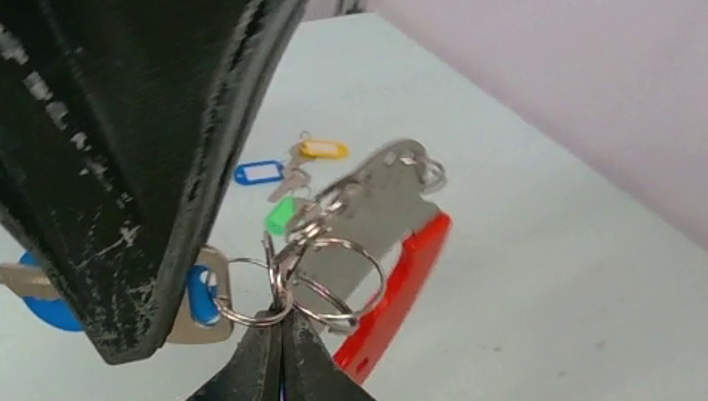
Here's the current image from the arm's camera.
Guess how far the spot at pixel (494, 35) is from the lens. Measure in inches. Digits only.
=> 30
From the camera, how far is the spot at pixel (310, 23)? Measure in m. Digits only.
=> 0.83
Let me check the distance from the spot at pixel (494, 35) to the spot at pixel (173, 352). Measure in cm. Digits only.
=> 53
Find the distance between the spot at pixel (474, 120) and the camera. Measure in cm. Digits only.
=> 72
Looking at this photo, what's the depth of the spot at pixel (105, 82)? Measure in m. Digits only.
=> 0.10
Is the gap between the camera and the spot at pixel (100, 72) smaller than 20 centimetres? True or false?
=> true
